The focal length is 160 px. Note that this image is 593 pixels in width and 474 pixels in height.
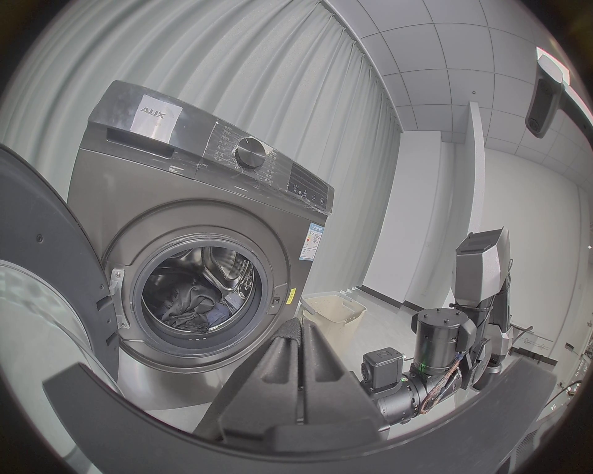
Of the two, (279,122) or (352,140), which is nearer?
(279,122)

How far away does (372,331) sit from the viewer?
124.2cm

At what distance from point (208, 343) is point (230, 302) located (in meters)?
0.236

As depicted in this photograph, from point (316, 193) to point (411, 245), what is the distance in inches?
91.77

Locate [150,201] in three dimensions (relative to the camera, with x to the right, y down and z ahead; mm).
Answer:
(-238, -56, 202)

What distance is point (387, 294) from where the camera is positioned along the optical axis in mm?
2156

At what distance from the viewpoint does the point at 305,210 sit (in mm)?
422

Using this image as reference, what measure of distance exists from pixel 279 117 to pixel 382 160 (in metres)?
1.656

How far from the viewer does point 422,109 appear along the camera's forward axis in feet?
5.412

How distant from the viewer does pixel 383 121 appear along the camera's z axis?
1.741 m

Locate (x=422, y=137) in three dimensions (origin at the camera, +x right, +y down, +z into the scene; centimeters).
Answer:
(218.5, -171.2, 203.1)

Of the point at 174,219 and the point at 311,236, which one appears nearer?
the point at 174,219

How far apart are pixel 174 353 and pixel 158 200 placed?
357 millimetres

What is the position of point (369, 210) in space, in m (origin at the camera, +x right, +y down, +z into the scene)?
(0.912, -0.316, 1.896)

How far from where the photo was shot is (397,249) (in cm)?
217.6

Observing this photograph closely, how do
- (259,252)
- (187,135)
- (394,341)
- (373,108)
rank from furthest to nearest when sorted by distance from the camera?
(373,108) > (394,341) > (259,252) > (187,135)

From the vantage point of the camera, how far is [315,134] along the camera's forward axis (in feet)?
3.443

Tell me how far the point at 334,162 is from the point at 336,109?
1.595ft

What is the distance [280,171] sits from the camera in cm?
34.4

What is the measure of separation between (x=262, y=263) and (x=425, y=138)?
3310 millimetres

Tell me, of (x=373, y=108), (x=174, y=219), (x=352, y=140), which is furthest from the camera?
(x=373, y=108)

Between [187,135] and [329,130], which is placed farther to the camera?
[329,130]

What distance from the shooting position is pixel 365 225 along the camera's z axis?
1.933 metres
